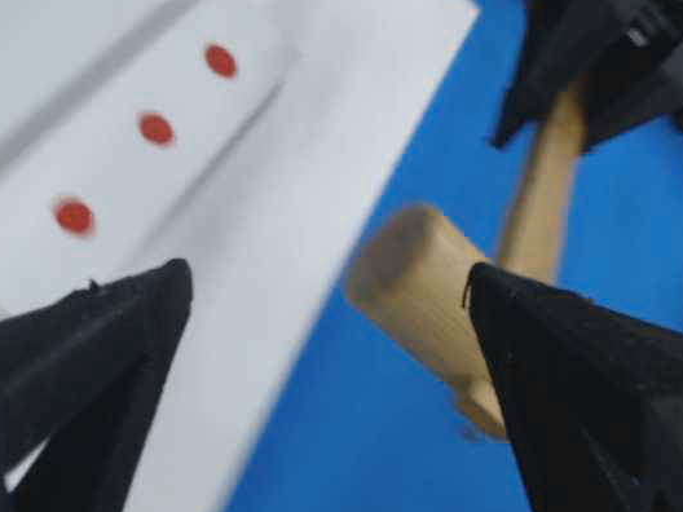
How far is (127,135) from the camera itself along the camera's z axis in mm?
369

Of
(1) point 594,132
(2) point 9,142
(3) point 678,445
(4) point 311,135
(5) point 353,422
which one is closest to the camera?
(3) point 678,445

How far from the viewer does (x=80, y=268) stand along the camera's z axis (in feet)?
1.078

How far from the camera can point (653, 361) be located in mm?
104

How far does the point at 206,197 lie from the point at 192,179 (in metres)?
0.024

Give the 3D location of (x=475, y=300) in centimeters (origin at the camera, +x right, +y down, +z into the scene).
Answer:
(2.7, 0.9, 16.5)

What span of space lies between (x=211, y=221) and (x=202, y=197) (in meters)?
0.013

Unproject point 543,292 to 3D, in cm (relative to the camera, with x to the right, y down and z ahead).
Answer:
(3.4, 0.6, 13.9)

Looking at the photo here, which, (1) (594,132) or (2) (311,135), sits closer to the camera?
(1) (594,132)

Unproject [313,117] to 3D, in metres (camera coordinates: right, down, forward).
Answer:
(-0.016, -0.080, 0.473)

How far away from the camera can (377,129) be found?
50.2 centimetres

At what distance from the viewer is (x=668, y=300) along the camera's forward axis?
2.027 feet

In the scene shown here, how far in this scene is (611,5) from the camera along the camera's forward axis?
281 millimetres

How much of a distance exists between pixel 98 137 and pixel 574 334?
0.944ft

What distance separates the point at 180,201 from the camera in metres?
0.373

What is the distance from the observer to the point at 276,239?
419 millimetres

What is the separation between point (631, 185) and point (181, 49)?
15.84 inches

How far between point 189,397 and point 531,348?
0.809ft

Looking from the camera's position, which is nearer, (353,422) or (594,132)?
(594,132)

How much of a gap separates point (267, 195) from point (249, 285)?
0.055 m

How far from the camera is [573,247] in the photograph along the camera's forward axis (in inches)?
22.68

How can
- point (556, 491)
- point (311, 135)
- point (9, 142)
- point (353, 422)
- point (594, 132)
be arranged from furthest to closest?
point (311, 135) → point (353, 422) → point (9, 142) → point (594, 132) → point (556, 491)

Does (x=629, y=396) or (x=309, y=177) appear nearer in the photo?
(x=629, y=396)
